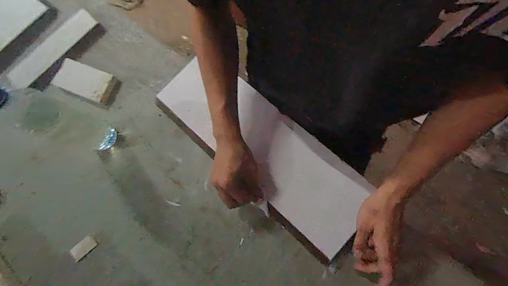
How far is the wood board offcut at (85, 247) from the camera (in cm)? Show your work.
Opposite edges: (72, 257), (94, 238)
True size ~ 5.6 cm
Apparent size = sqrt((94 - 72)**2 + (257 - 238)**2) = 29 px
Focal length ~ 240 px
Depth = focal length * true size / apparent size = 240 * 5.6 / 29 = 46.3 cm
